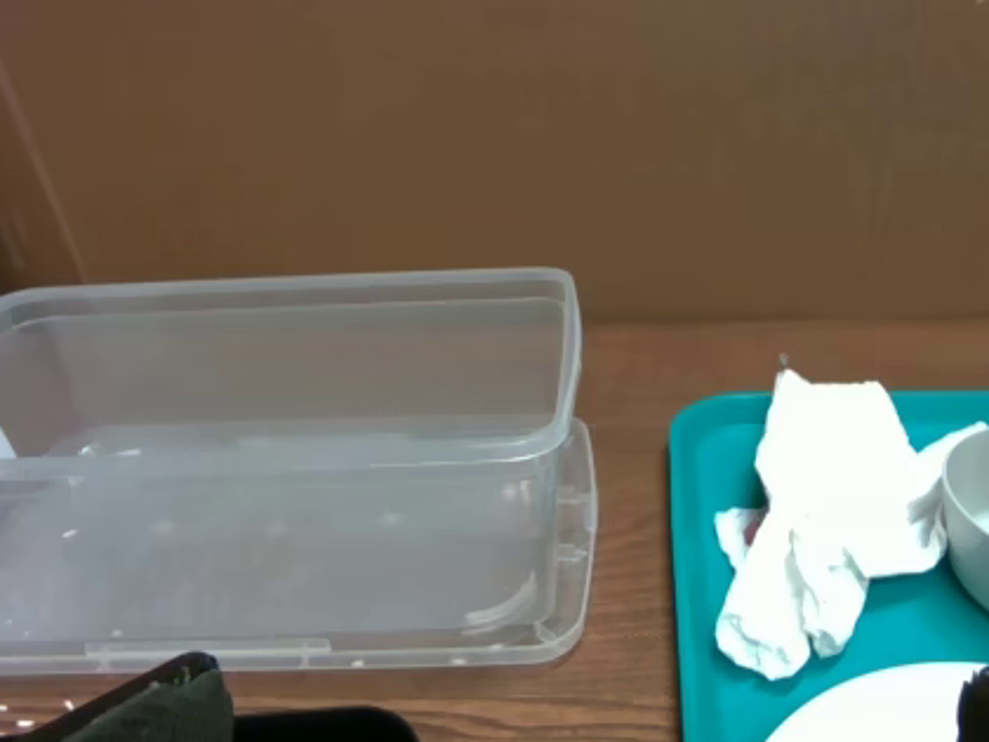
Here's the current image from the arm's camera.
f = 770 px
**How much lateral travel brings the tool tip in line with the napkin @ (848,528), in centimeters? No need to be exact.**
11 cm right, more or less.

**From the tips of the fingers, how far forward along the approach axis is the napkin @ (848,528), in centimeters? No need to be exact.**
Roughly 20 cm ahead of the tips.

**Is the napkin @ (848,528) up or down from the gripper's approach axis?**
It's down in the gripper's frame.

